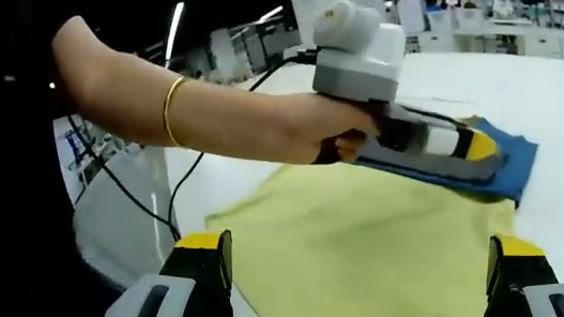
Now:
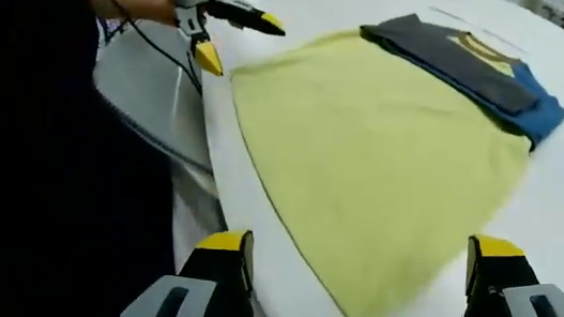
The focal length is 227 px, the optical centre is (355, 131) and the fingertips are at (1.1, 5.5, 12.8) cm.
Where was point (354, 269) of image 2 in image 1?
out of view
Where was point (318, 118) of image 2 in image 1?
[304, 257]
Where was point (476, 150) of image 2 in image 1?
[461, 237]
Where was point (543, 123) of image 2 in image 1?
[518, 173]
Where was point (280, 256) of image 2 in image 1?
out of view
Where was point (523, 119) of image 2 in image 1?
[499, 181]
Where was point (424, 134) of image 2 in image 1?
[407, 243]
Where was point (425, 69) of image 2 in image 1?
[389, 170]
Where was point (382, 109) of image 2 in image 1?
[361, 231]
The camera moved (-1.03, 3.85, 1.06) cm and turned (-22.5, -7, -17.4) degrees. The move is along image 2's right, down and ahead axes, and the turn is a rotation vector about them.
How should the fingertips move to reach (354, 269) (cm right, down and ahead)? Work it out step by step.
Match in image 1: out of view, so can't triangulate
Depth by eye: about 13.4 cm
Right of the camera: about 0.0 cm
Down from the camera: about 9.4 cm
Offset = (right, down, depth) - fingertips = (0.0, 9.4, 13.4) - (1.1, 5.5, 12.8) = (-1.1, 3.9, 0.6) cm
Between the fingers? no
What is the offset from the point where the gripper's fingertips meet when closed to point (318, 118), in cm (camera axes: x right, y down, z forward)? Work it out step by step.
Match in image 1: (304, 257)
Lens distortion: too large to triangulate
Depth by eye: about 24.1 cm
Right of the camera = (x - centre x) * depth / focal length = (318 - 355) * 24.1 / 227 = -3.9 cm
Down from the camera = (y - centre y) * depth / focal length = (118 - 131) * 24.1 / 227 = -1.4 cm
Offset = (right, down, depth) - fingertips = (-3.9, -1.4, 24.1) - (1.1, 5.5, 12.8) = (-5.0, -6.9, 11.3) cm
Between the fingers? no
